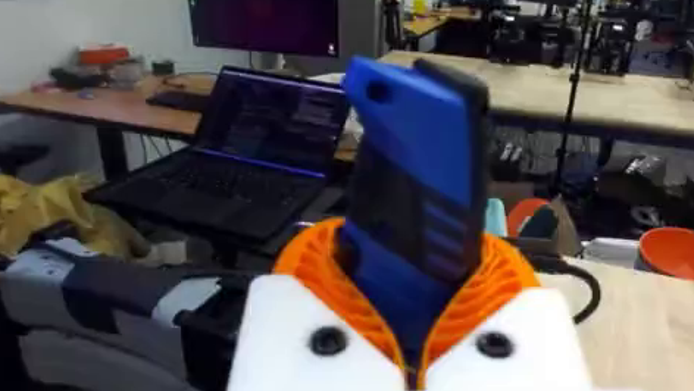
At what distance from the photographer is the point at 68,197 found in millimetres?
1462

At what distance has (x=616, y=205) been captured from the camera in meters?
2.30

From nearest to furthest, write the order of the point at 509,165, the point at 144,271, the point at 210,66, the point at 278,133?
the point at 144,271, the point at 278,133, the point at 509,165, the point at 210,66

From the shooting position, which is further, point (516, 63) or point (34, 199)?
point (516, 63)

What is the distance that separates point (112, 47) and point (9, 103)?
387mm

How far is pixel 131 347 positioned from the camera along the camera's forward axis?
0.42 meters

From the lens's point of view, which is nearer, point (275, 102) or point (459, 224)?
point (459, 224)

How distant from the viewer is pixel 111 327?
0.42 metres

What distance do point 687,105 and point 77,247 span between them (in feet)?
6.92

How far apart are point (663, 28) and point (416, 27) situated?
114.72 inches

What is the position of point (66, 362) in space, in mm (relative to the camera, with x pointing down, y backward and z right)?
(134, -455, -222)

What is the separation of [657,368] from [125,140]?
2133 mm

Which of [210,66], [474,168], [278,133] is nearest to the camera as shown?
[474,168]

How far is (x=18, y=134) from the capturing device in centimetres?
183.4

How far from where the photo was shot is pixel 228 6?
179.3cm

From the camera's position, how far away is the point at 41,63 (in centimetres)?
185.3

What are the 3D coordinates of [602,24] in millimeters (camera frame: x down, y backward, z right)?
(-770, -2305, 1143)

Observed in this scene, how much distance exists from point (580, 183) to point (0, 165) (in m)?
2.21

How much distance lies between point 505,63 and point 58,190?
1.82m

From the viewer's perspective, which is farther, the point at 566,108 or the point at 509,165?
the point at 509,165

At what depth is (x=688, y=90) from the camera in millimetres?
2093

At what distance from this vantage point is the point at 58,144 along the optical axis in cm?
197.1

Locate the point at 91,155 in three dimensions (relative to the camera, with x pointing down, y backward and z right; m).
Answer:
(-0.152, -2.108, -0.945)
